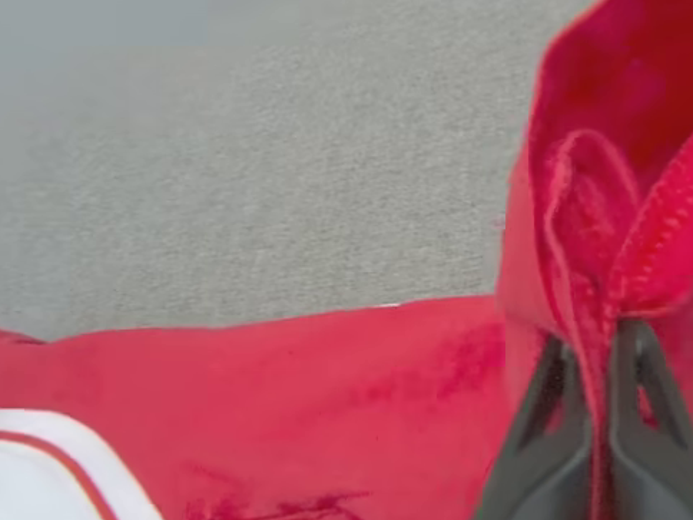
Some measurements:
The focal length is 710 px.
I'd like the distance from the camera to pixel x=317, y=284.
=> Approx. 291 mm.
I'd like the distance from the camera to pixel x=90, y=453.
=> Approx. 280 mm.
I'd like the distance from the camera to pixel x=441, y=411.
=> Approx. 219 mm.
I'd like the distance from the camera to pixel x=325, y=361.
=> Approx. 256 mm.
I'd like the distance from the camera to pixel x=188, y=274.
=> Approx. 340 mm.
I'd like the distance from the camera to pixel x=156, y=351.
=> Approx. 302 mm.
